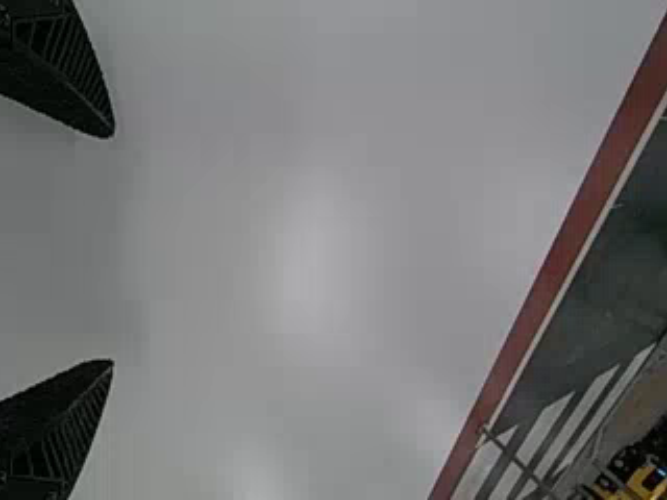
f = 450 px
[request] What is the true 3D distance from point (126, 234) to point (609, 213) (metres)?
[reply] 3.04 metres.
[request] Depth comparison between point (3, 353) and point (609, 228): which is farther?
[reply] Point (609, 228).
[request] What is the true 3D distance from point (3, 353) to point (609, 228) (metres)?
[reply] 3.19 metres.
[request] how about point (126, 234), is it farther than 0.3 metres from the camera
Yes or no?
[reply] No.
